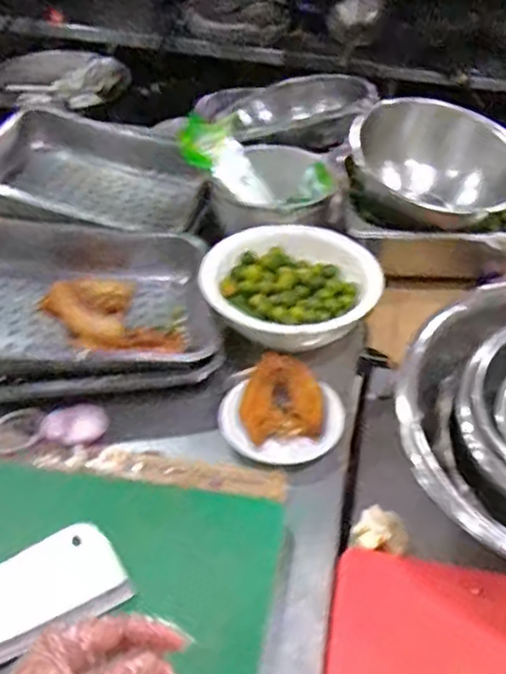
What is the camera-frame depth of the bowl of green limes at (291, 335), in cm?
89.6
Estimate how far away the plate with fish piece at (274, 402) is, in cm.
76.3
